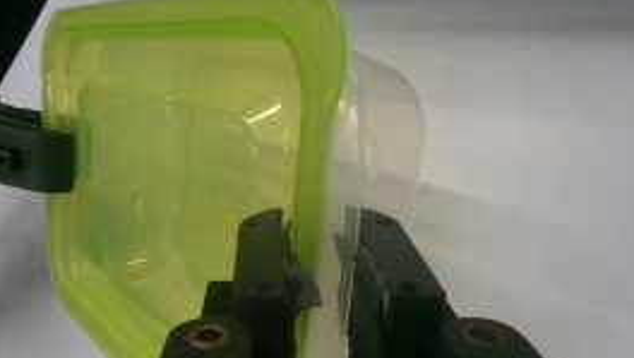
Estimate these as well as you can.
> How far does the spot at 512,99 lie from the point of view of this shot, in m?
Somewhere near 0.171 m.
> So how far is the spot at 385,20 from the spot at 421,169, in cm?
Approximately 7.1 cm.
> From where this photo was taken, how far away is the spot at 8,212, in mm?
Somewhere near 348 mm.
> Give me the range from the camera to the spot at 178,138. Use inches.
Looks like 7.2 in.
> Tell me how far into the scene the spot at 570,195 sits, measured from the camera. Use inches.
Close to 5.9 in.
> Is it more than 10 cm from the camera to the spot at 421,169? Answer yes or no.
Yes
